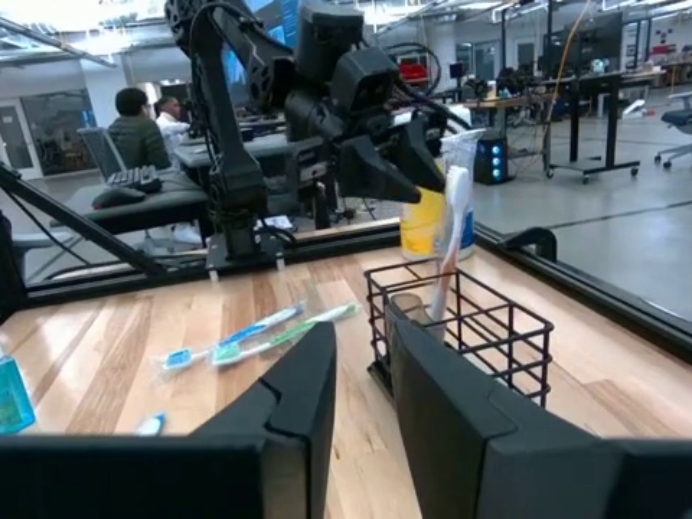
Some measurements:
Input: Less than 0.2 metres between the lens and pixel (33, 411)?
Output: no
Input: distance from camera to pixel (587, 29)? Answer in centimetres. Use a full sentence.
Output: The distance from the camera to pixel (587, 29) is 440.9 centimetres.
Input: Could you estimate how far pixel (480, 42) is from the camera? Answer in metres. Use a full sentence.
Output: Measured from the camera, pixel (480, 42) is 5.190 metres away.
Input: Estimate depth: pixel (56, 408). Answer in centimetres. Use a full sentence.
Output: From the viewpoint of this photo, pixel (56, 408) is 43.1 centimetres away.
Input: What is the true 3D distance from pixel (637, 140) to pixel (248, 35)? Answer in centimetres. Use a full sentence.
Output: The actual distance between pixel (637, 140) and pixel (248, 35) is close to 621.8 centimetres.
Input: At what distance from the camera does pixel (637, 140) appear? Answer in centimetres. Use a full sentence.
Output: The z-distance from the camera to pixel (637, 140) is 559.1 centimetres.
